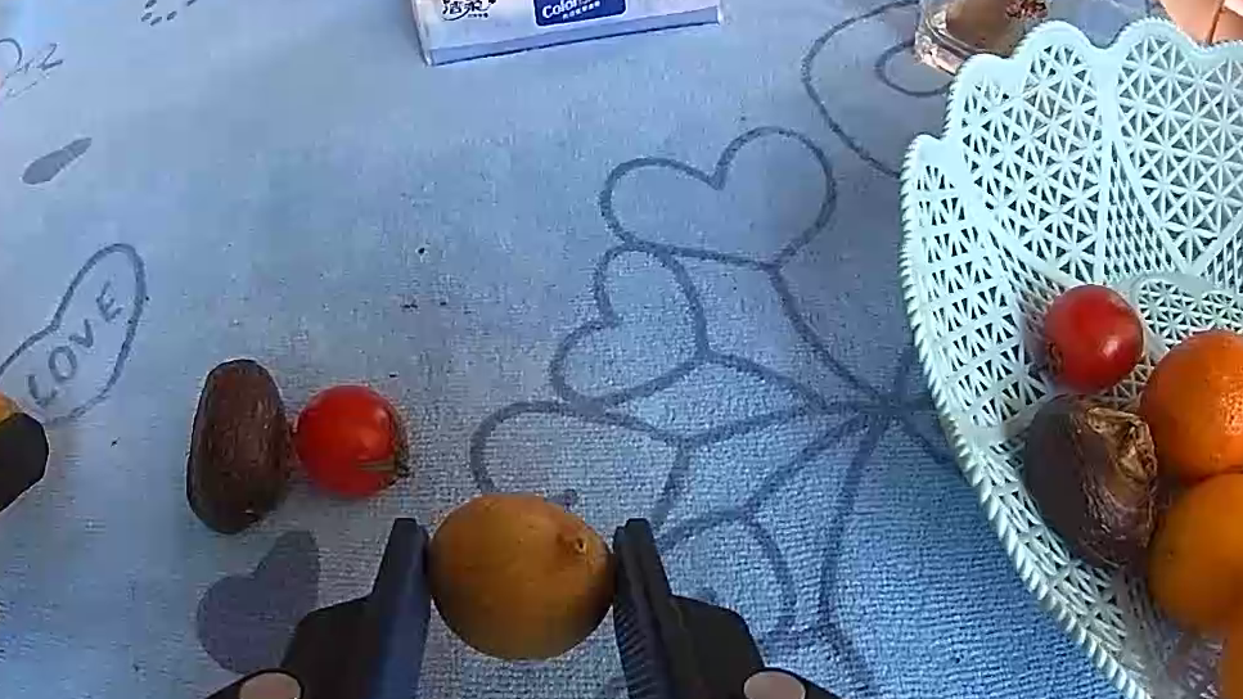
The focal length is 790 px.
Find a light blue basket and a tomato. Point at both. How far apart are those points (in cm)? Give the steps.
Light blue basket: pixel (1162, 168), depth ≈ 18.1 cm
Tomato: pixel (347, 436), depth ≈ 17.5 cm
Difference in the image plane ≈ 25.3 cm
Depth difference = 18.1 - 17.5 = 0.6 cm
Total distance = √(difference in the image plane² + depth difference²) = √(25.3² + 0.6²) = 25.3 cm
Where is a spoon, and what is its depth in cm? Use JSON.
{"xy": [976, 18], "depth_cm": 24.8}
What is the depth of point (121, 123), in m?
0.323
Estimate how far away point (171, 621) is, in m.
0.170
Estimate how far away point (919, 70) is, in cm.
27.0
